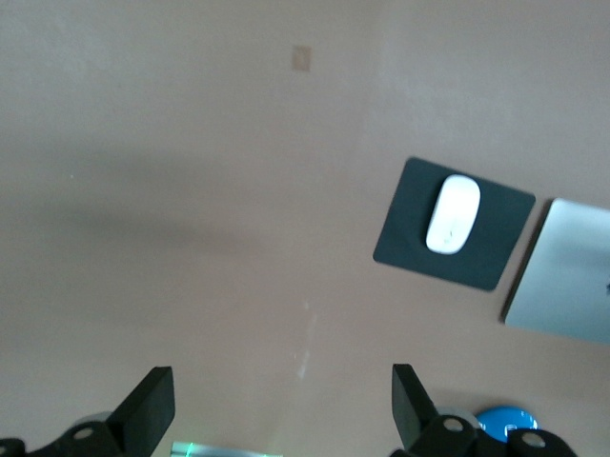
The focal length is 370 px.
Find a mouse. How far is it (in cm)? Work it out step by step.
Location: (454, 215)
Opposite edges: (441, 253), (466, 176)
Apparent size = sqrt((466 - 441)^2 + (253 - 176)^2) = 81 px
Real size: about 11.5 cm
Distance = focal length * real size / apparent size = 370 * 11.5 / 81 = 52.5 cm
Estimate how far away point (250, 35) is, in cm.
46.6
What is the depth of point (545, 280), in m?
0.58
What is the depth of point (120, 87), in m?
0.47
